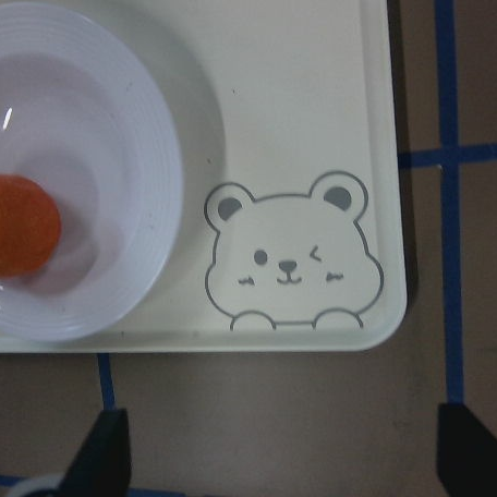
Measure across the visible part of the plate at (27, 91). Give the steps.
Real size ≈ 22.3 cm
Edge pixels: (38, 3), (38, 339)
Size in pixels = 339 − 3 = 336 px
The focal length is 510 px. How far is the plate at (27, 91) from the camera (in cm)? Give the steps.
Distance = focal length × real size / size in pixels = 510 × 22.3 / 336 = 33.8 cm
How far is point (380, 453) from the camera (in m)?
0.328
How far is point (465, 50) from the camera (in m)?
0.279
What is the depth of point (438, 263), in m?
0.300
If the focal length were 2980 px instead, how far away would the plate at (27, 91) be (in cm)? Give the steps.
Distance = focal length × real size / size in pixels = 2980 × 22.3 / 336 = 197.8 cm
